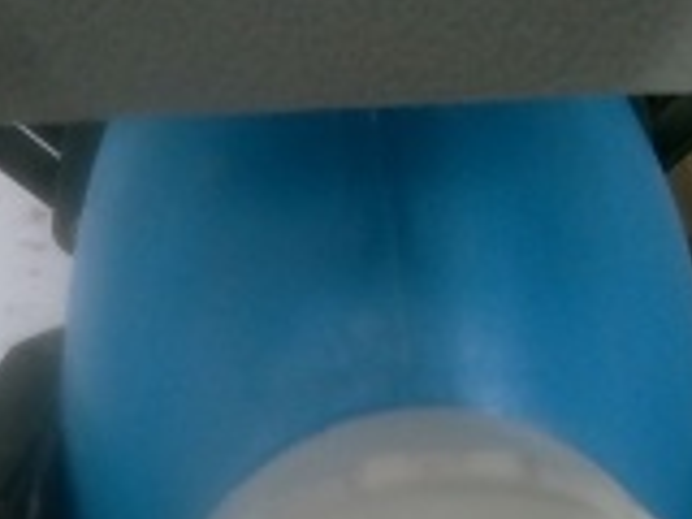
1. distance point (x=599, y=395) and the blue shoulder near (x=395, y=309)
roughly 1.7 cm
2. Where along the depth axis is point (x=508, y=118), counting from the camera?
roughly 7.7 cm
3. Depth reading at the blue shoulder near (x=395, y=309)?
roughly 7.0 cm
